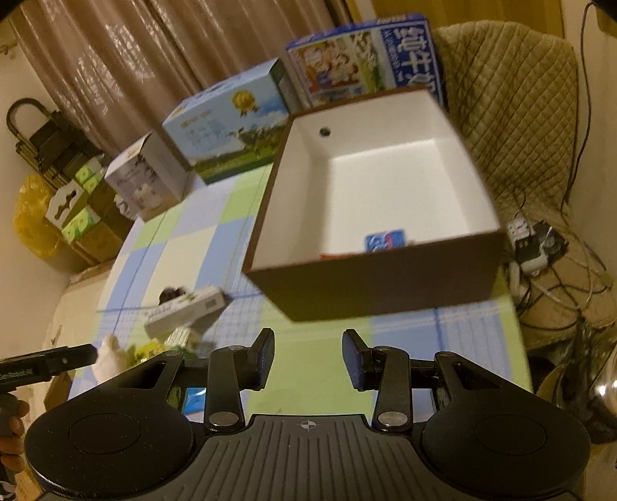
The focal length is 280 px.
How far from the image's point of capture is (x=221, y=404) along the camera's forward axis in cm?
6.3

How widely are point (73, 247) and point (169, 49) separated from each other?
1164mm

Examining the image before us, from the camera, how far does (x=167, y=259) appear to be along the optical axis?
0.55 metres

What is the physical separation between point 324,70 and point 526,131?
507 millimetres

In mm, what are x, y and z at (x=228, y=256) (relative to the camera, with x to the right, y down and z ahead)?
(-137, -18, 482)

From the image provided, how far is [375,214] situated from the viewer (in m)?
0.41

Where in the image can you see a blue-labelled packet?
(386, 240)

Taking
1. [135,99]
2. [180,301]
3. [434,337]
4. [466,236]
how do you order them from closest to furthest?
[466,236] → [434,337] → [180,301] → [135,99]

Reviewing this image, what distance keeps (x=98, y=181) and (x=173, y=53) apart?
78.8 centimetres

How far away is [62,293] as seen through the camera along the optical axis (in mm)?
1354

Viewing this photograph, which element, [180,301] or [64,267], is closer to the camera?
[180,301]

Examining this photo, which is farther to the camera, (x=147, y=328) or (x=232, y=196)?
(x=232, y=196)

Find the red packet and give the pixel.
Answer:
(339,256)

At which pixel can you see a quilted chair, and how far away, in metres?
[512, 112], 0.475 metres

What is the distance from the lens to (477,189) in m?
0.26

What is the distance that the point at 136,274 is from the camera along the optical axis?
57.2 cm

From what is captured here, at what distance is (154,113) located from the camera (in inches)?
53.68

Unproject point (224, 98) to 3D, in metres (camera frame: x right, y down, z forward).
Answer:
(-0.165, -0.332, 0.482)

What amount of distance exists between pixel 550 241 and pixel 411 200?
0.48 m

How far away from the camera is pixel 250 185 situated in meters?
0.59
